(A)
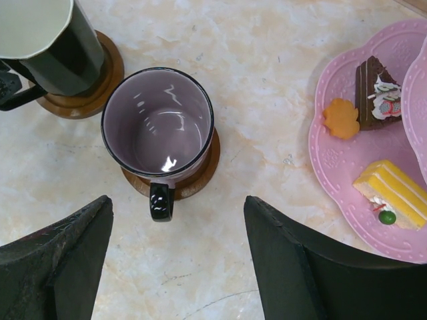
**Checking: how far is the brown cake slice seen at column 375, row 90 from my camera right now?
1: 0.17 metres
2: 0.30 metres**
2

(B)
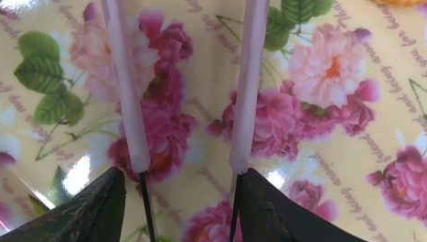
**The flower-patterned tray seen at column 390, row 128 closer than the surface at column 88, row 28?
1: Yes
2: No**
2

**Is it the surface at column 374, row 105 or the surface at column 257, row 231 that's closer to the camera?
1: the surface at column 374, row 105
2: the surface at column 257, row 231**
2

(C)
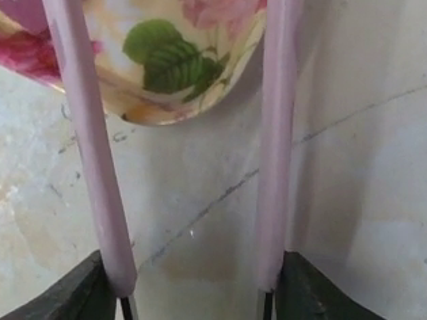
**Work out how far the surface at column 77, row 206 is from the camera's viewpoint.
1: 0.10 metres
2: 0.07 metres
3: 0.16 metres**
3

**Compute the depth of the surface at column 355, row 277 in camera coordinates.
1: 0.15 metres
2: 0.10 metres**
1

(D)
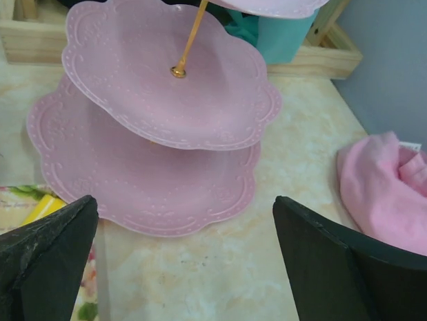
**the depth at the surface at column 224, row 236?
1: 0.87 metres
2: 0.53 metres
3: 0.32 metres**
3

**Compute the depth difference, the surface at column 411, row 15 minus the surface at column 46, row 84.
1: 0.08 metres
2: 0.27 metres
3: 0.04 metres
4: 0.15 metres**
4

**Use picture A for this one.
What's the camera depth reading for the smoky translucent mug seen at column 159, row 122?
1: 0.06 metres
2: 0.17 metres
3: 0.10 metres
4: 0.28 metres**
4

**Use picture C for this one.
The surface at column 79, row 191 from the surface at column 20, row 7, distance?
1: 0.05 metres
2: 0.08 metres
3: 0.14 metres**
1

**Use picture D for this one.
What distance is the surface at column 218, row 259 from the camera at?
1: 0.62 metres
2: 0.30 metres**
2

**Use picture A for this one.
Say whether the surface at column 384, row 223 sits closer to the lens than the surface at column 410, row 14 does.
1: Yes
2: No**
1

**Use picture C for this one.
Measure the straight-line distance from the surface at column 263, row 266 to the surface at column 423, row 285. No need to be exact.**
0.04 metres.

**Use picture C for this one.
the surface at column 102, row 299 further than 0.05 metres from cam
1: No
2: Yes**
2

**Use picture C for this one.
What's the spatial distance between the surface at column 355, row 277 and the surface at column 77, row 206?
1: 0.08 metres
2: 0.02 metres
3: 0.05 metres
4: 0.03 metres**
1

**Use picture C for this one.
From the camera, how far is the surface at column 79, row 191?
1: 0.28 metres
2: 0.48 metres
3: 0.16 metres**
3

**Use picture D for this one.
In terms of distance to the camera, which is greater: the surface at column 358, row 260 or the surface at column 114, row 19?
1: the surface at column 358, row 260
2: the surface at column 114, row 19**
2

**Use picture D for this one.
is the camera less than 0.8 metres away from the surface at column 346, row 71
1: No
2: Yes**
2

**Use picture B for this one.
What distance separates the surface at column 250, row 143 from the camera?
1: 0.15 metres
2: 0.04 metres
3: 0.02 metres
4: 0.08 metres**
1

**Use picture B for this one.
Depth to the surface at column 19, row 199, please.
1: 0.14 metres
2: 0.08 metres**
1

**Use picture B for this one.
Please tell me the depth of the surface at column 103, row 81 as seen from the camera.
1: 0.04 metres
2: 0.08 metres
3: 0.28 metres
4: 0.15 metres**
4

